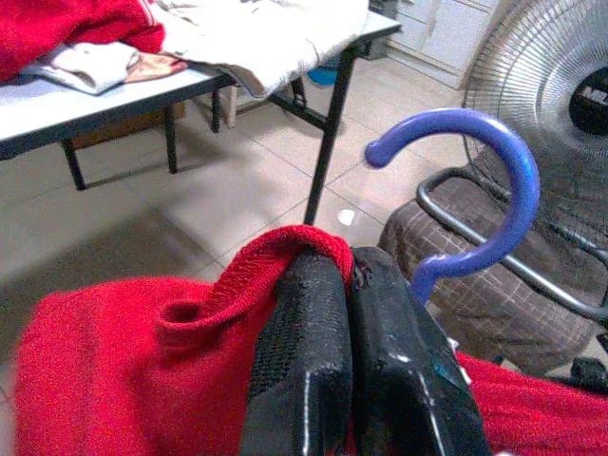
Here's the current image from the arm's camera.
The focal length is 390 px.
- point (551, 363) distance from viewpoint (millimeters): 694
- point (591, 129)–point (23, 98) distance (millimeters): 766
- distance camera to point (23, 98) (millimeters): 321
